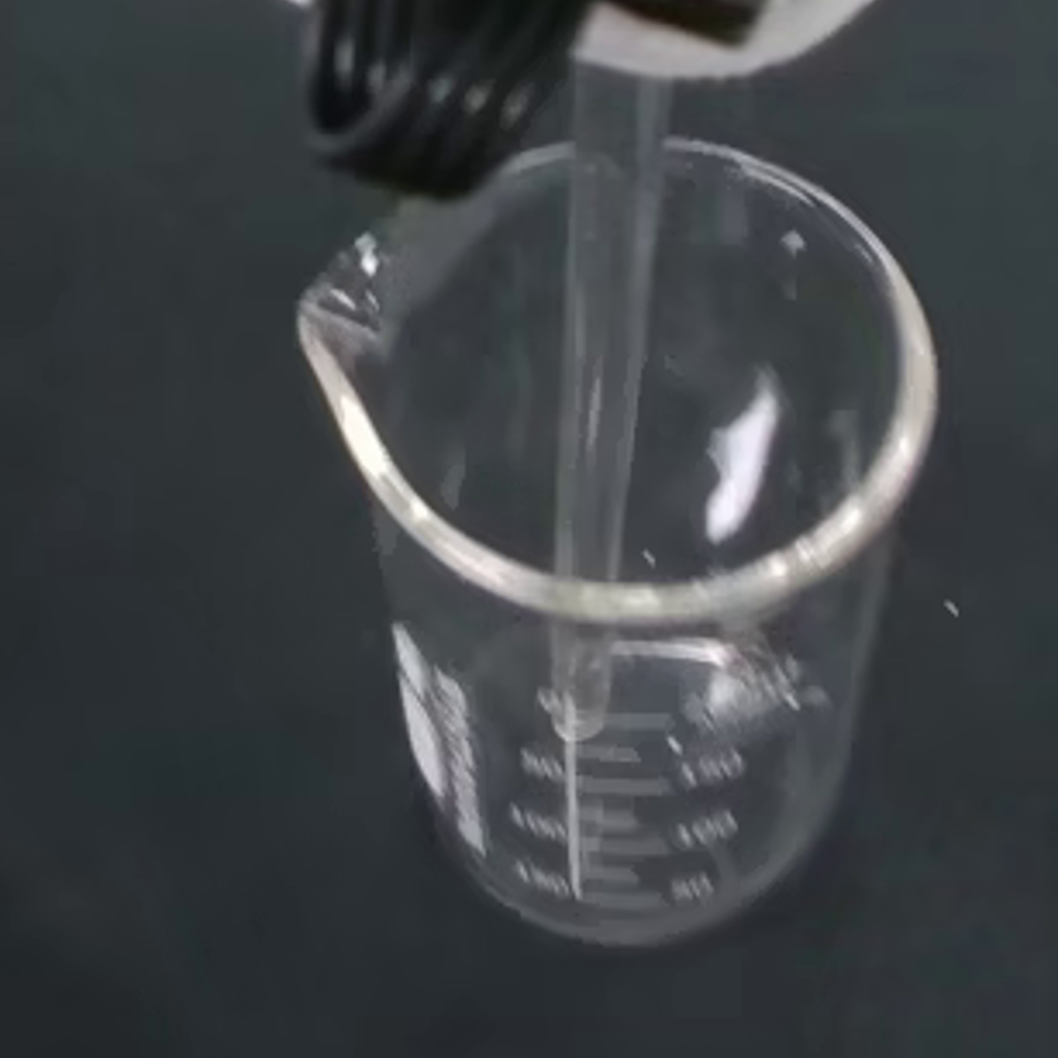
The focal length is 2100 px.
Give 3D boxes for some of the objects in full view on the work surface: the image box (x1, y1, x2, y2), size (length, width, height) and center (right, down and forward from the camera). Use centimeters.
- clear glass beaker: [300, 138, 937, 944], [6.6, 6.5, 9.8], [1.2, 0.9, 28.1] cm

